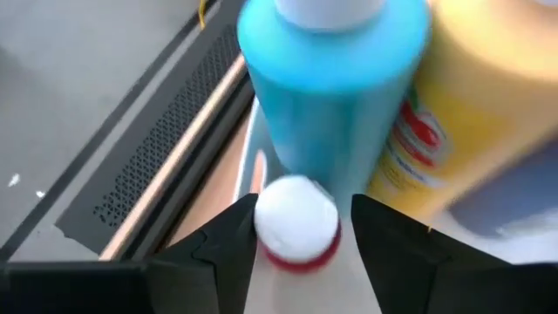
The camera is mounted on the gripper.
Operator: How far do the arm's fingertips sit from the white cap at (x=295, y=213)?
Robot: 1.7 cm
